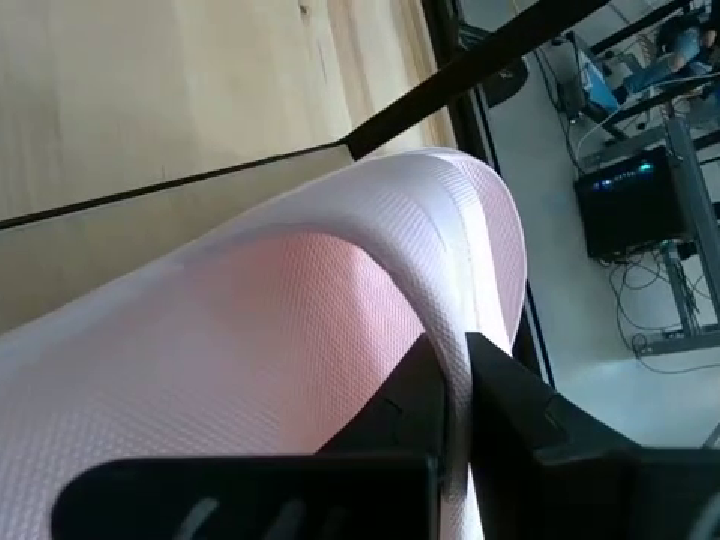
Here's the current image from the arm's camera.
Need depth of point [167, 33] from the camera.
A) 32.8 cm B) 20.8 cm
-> B)
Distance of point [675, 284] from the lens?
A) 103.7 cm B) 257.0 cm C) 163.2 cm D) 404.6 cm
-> B)
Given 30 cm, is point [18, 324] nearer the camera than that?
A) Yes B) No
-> A)
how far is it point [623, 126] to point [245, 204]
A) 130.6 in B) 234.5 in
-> A)
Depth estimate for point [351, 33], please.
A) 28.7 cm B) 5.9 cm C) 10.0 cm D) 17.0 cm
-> A)
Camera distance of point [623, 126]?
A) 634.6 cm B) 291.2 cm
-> B)
